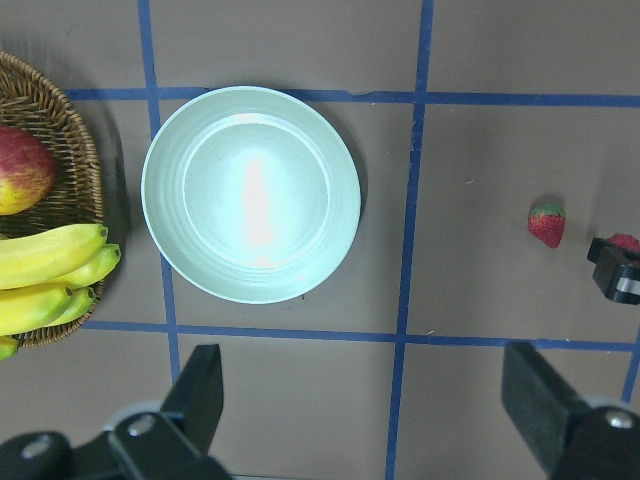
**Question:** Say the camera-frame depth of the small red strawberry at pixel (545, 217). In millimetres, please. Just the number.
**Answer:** 411

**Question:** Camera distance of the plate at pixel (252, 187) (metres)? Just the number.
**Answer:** 0.434

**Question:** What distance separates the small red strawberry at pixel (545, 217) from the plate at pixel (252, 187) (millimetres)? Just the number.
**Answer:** 264

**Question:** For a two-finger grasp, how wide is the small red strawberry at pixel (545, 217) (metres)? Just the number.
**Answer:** 0.030

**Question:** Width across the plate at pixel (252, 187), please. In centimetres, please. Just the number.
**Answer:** 19.6

